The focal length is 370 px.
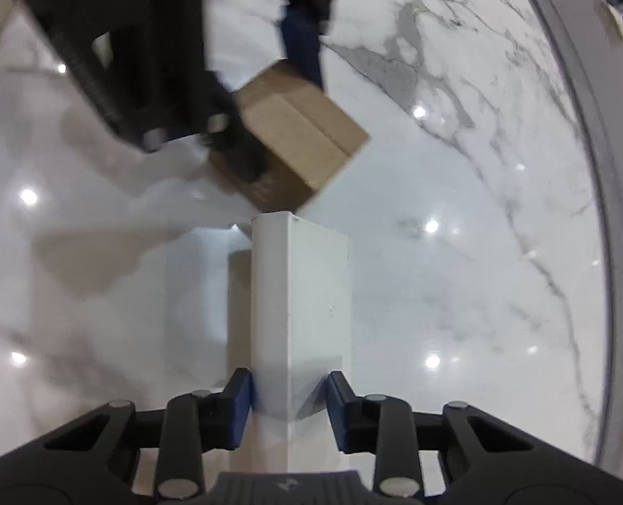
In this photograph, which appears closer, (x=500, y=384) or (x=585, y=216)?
(x=500, y=384)

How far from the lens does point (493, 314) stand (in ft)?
0.81

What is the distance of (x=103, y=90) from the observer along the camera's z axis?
78 mm

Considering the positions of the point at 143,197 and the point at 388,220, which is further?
the point at 388,220

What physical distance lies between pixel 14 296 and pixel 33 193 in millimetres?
55

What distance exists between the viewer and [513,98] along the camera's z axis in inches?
12.49

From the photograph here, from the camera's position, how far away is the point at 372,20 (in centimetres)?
27.0

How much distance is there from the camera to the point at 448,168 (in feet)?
0.84

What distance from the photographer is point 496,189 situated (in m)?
0.27

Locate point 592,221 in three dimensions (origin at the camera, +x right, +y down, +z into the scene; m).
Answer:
(0.315, -0.044, 0.334)

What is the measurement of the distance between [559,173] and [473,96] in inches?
5.05

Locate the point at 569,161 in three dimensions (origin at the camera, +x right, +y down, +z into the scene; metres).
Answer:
(0.286, -0.109, 0.337)

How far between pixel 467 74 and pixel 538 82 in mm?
144

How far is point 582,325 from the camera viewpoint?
294mm

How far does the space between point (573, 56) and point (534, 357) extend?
48.9 centimetres

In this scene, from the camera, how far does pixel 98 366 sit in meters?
0.16

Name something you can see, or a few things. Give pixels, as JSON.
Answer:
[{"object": "white box", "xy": [302, 314]}]

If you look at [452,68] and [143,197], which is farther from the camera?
[452,68]
